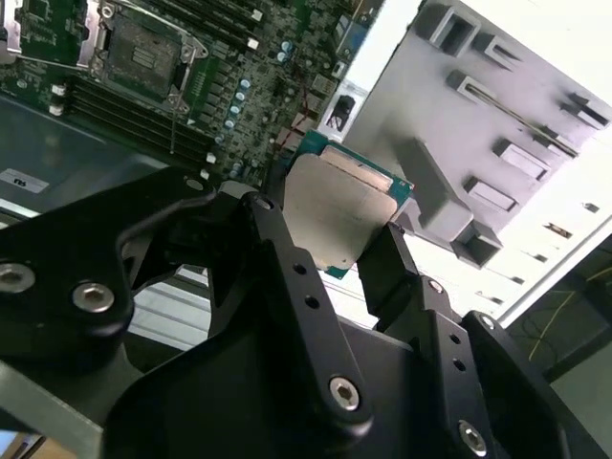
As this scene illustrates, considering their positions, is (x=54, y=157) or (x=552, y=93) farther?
(x=552, y=93)

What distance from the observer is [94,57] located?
13.17 inches

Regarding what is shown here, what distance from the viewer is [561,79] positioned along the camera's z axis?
0.350 m

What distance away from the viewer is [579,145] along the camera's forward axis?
1.254ft

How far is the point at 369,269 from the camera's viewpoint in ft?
0.493

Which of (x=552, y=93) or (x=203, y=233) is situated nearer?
(x=203, y=233)

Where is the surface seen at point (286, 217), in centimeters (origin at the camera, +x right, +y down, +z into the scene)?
(-0.7, -0.4, 14.8)

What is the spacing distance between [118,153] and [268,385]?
366mm

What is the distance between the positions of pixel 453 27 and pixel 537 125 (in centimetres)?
13.7

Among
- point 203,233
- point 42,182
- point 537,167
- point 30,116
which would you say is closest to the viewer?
point 203,233

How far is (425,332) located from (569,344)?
203.3 centimetres

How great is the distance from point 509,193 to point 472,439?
401 millimetres

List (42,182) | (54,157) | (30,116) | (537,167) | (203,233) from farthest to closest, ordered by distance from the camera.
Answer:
(537,167)
(30,116)
(54,157)
(42,182)
(203,233)

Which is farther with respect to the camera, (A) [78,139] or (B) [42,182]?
(A) [78,139]

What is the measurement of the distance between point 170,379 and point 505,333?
3.92 inches

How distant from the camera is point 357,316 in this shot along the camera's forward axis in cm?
52.8

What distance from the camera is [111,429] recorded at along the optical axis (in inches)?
2.09

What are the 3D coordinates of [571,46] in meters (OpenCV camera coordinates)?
(0.241, -0.163, 0.338)

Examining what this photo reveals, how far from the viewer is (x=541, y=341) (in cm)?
167.7

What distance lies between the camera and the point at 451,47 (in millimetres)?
317

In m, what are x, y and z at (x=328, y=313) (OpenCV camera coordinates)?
(0.005, 0.018, 0.080)

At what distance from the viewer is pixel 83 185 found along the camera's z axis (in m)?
0.313

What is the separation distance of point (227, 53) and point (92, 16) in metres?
0.113
